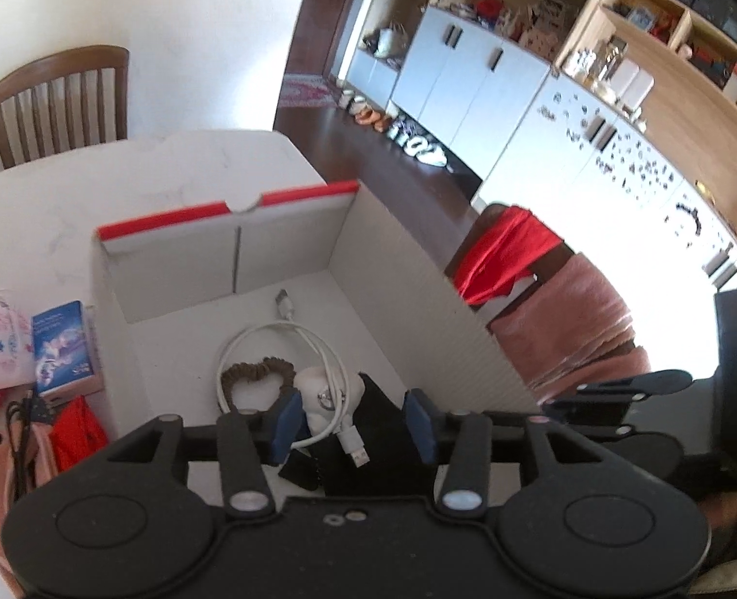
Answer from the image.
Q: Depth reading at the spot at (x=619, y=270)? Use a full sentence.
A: The photo places the spot at (x=619, y=270) at a depth of 138.9 centimeters.
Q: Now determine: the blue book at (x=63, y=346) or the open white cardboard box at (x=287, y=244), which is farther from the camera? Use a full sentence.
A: Between the open white cardboard box at (x=287, y=244) and the blue book at (x=63, y=346), the one that lies farther from the camera is the open white cardboard box.
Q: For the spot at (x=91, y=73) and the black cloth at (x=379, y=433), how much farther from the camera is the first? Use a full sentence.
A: From the camera, the spot at (x=91, y=73) is more distant than the black cloth at (x=379, y=433) by 36.8 centimeters.
